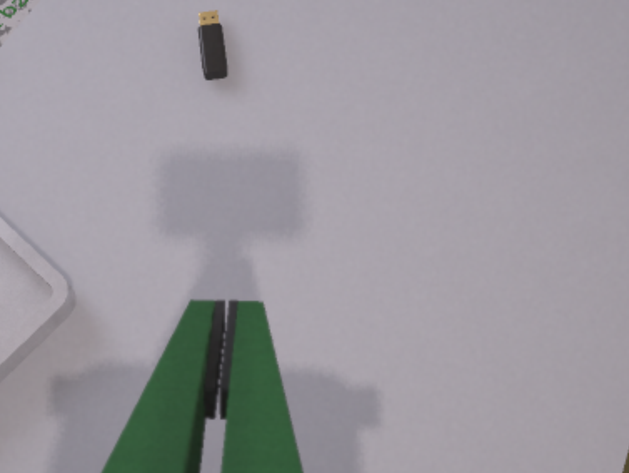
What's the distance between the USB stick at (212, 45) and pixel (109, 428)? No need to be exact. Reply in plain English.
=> From the USB stick at (212, 45) to pixel (109, 428) it is 22cm.
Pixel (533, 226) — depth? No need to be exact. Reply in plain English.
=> The depth of pixel (533, 226) is 36cm.
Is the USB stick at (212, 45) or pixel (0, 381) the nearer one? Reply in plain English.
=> Between the USB stick at (212, 45) and pixel (0, 381), the lens is nearest to pixel (0, 381).
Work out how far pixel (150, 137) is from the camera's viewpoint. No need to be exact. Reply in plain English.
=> Pixel (150, 137) is at a depth of 37cm.
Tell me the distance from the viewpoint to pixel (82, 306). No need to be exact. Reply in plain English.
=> In camera coordinates, pixel (82, 306) has a depth of 33cm.
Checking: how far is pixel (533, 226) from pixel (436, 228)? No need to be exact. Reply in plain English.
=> A straight line from pixel (533, 226) to pixel (436, 228) would be 5cm long.
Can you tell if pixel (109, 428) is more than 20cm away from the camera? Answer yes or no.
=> Yes
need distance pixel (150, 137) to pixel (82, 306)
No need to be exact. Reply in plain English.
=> Pixel (150, 137) and pixel (82, 306) are 10cm apart.
